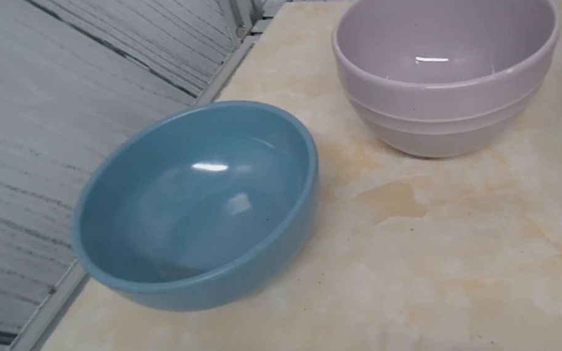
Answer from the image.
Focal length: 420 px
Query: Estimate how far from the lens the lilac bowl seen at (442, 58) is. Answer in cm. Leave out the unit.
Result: 25
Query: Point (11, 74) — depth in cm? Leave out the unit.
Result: 29
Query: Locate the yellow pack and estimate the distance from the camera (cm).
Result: No yellow pack in view
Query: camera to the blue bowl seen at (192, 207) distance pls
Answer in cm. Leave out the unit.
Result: 24
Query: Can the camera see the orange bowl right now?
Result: No
